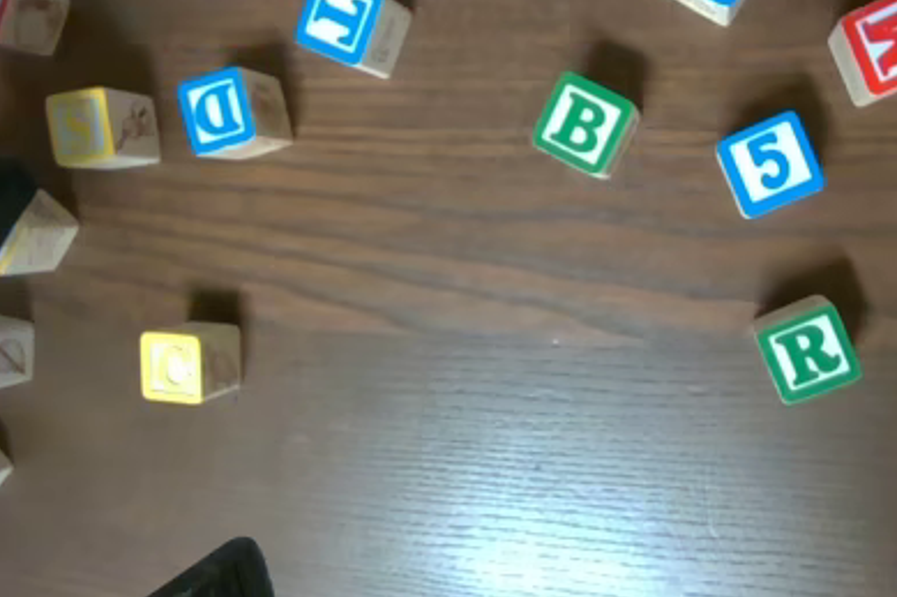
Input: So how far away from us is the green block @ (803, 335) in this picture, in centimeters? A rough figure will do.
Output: ~27 cm
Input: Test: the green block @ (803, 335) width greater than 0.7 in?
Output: Yep
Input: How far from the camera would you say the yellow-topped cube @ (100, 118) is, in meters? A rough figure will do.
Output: ~0.32 m
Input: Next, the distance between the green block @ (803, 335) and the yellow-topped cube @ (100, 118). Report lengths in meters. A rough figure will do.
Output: ~0.30 m
